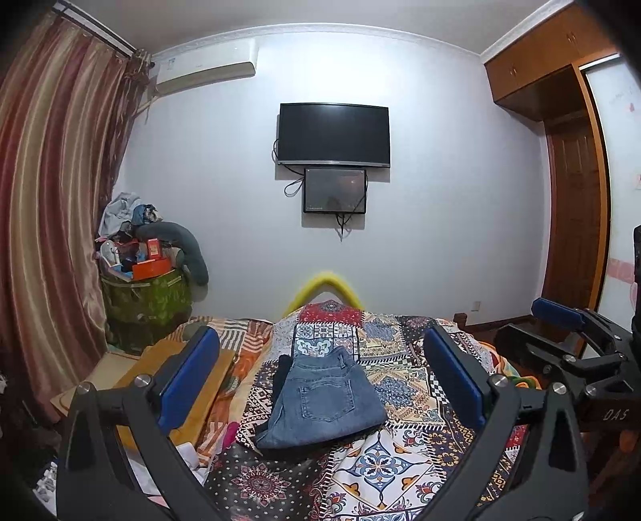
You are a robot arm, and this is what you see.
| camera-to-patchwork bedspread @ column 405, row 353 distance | 0.73 m |
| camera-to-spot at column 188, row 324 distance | 1.02 m |
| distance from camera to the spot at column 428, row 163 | 1.56 m |
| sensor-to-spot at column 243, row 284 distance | 1.68 m |
